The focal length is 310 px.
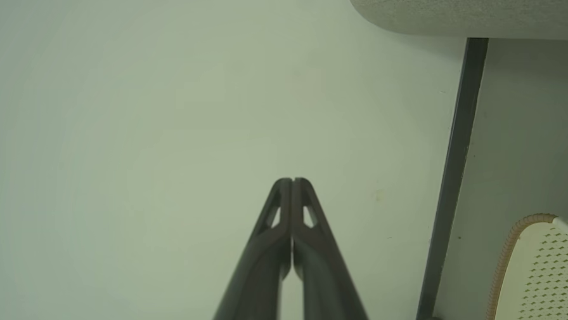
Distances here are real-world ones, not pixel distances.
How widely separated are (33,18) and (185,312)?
0.672 meters

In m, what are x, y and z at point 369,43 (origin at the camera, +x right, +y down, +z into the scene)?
(0.159, -0.216, 0.577)

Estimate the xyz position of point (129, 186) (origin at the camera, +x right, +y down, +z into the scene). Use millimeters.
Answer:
(-305, 51, 633)

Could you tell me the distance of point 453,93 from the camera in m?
0.628

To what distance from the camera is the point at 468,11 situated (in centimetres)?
23.8

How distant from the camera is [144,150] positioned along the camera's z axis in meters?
0.610

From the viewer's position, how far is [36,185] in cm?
60.4

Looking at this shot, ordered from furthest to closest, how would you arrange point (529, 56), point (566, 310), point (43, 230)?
point (43, 230), point (529, 56), point (566, 310)

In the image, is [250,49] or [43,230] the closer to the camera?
[250,49]

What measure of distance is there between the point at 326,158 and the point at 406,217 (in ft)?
0.884

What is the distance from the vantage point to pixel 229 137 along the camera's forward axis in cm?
62.4

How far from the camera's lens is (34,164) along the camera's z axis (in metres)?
0.589

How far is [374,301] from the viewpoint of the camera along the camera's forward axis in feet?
2.786

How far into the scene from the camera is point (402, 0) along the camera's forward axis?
31.0 cm

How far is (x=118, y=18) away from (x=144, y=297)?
59.3 cm

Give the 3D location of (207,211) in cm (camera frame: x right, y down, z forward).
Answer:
(-16.5, 10.9, 68.3)

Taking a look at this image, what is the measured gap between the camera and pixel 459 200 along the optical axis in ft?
2.375

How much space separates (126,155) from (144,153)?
0.110 ft

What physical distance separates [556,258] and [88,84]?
0.780 meters

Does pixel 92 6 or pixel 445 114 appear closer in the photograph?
pixel 92 6

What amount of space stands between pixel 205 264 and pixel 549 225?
66.1 cm

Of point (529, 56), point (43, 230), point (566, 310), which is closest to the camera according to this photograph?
point (566, 310)

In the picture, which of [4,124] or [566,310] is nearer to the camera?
[566,310]
